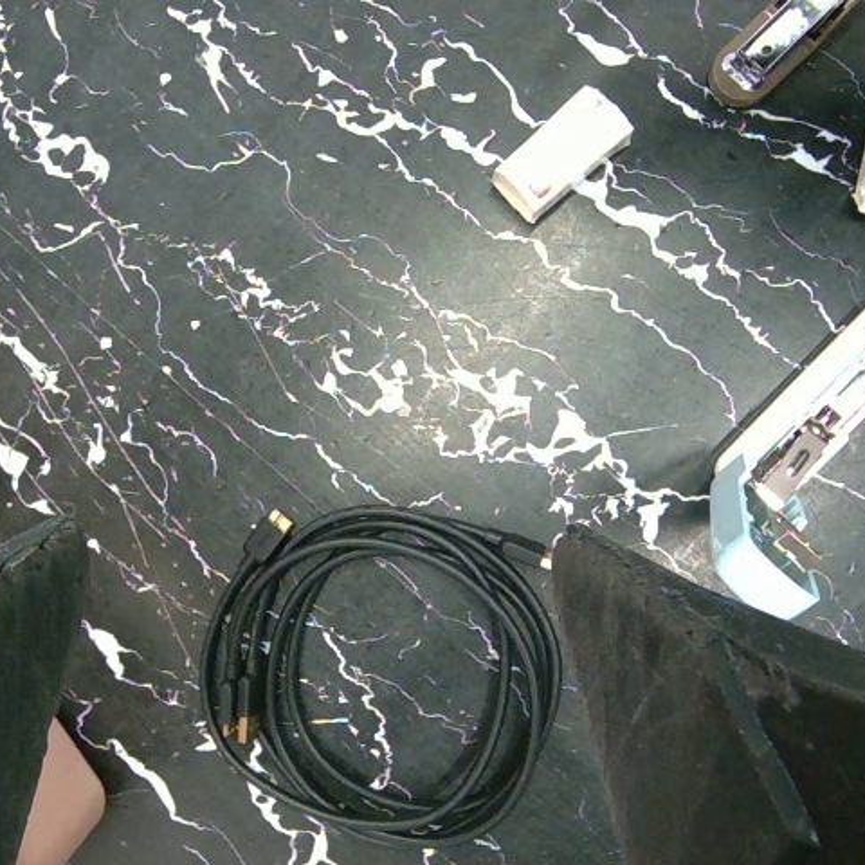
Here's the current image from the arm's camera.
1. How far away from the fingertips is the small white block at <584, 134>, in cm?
The straight-line distance between the gripper tips and the small white block at <584, 134> is 26.0cm.
